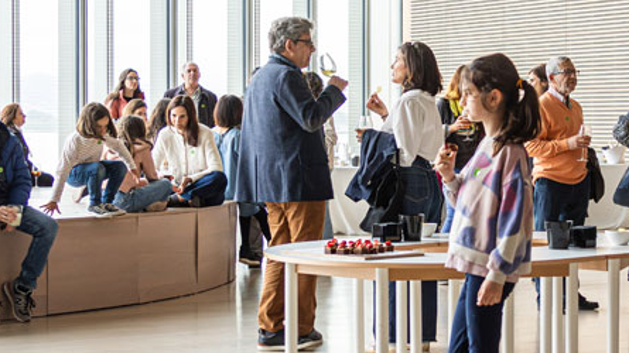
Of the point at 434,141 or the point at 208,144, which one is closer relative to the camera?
the point at 434,141

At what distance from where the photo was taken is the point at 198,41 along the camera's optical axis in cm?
1276

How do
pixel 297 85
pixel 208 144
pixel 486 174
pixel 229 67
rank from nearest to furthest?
1. pixel 486 174
2. pixel 297 85
3. pixel 208 144
4. pixel 229 67

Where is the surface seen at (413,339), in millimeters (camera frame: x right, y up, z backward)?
(420, -693, -4777)

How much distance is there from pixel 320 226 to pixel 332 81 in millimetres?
720

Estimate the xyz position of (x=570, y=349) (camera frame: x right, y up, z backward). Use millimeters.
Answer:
(974, -660, -4262)

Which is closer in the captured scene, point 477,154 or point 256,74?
point 477,154

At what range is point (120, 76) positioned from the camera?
9687 millimetres

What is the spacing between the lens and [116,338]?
19.2 feet

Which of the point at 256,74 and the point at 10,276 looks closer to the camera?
the point at 256,74

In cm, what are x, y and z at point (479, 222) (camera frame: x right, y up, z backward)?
(47, -13, -323)

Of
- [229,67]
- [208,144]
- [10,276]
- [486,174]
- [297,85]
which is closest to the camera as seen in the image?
[486,174]

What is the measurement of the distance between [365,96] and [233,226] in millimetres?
7428

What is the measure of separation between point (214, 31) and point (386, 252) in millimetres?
9079

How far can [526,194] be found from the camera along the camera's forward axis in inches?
125

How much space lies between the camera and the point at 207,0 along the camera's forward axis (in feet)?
42.1

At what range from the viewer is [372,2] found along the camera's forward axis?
15.5m

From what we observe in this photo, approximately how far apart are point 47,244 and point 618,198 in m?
3.31

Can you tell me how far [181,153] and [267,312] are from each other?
105 inches

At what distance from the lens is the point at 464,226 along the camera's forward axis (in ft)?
10.7

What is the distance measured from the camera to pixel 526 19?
14.4 meters

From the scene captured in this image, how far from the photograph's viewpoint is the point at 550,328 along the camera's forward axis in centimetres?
448

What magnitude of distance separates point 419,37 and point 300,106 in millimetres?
11160
